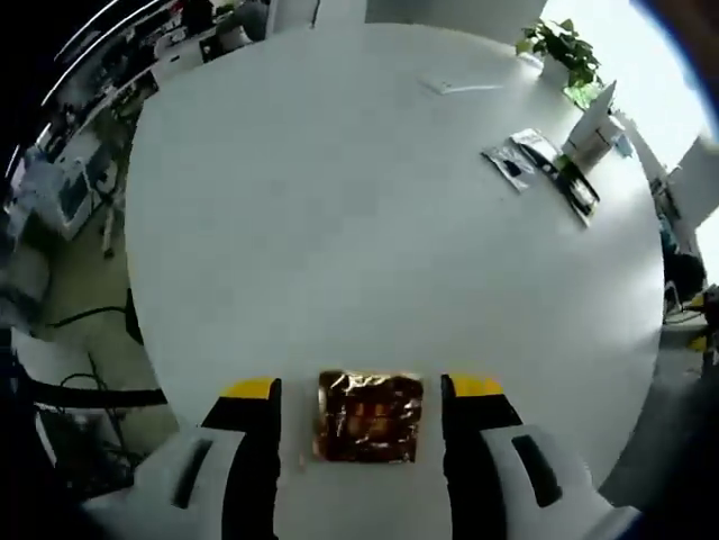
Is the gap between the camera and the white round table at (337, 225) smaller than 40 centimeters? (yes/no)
yes

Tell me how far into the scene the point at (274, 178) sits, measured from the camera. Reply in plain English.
The point at (274, 178) is at a depth of 18.5 centimeters.

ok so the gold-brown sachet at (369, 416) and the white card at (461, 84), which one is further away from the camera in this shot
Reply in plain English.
From the camera's viewpoint, the farther of the gold-brown sachet at (369, 416) and the white card at (461, 84) is the white card.

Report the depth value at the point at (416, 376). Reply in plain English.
The depth of the point at (416, 376) is 13.5 centimeters.

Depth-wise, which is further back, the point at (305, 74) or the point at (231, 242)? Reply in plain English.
Between the point at (231, 242) and the point at (305, 74), the one that lies farther from the camera is the point at (305, 74).

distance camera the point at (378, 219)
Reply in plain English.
The estimated depth of the point at (378, 219) from the camera is 17.4 centimeters.

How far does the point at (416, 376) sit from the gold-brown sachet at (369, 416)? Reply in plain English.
From the gold-brown sachet at (369, 416) to the point at (416, 376) it is 3.8 centimeters.

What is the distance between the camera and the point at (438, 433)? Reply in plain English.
The distance from the camera to the point at (438, 433) comes out to 12.0 centimeters.

